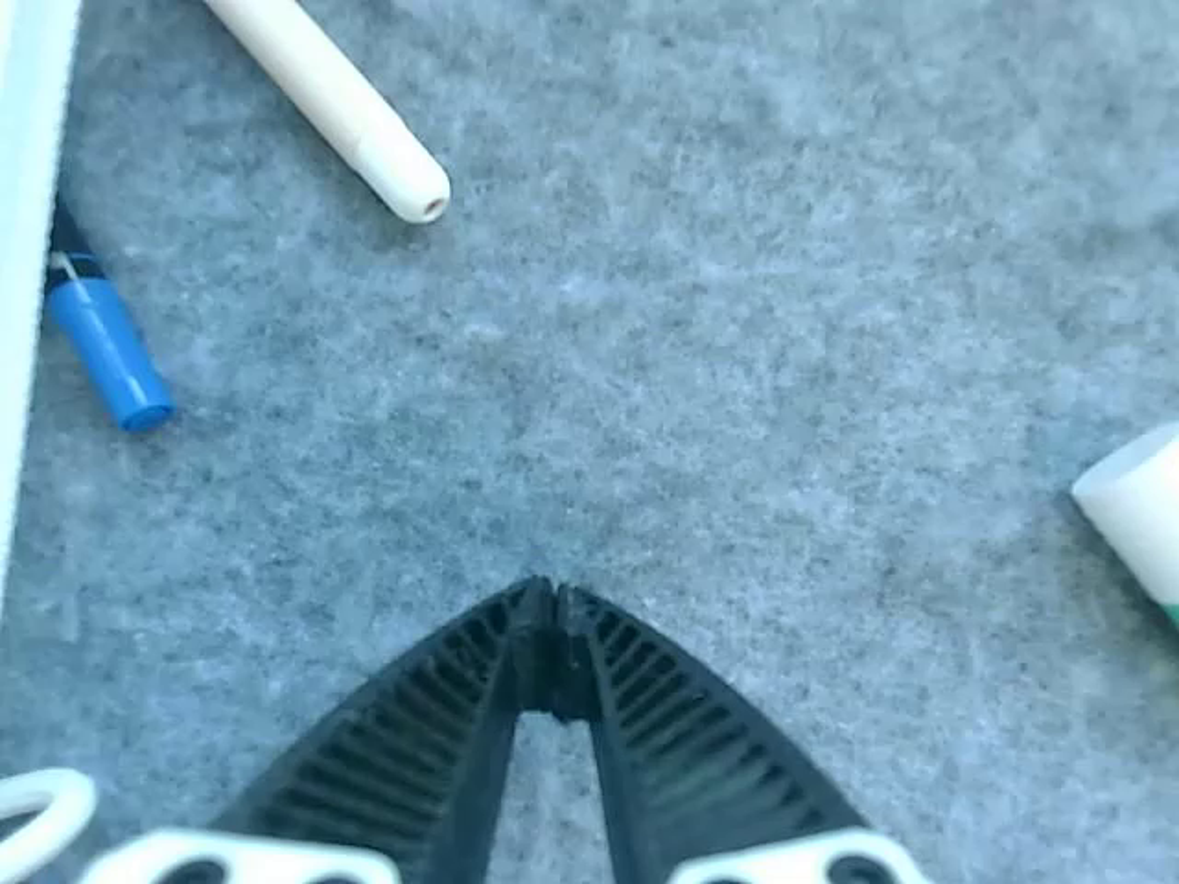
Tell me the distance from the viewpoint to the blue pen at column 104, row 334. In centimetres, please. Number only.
13

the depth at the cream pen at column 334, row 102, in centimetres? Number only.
14

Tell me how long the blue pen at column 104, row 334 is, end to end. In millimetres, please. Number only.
34

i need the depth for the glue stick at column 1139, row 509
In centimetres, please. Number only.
13

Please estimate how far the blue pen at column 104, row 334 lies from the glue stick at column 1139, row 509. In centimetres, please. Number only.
16

